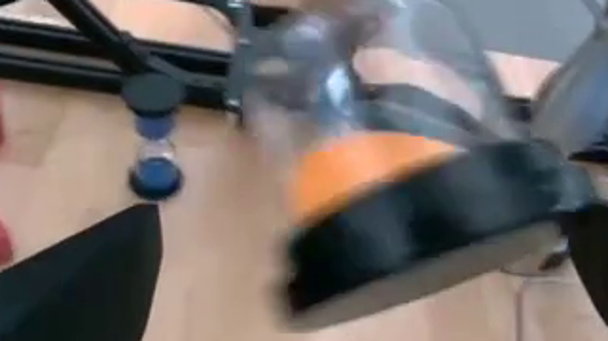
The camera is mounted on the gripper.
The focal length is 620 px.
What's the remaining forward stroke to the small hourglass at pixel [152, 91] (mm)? 359 mm.
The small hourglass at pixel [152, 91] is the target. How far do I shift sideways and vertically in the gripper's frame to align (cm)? Left: 13.7 cm, down: 8.5 cm.
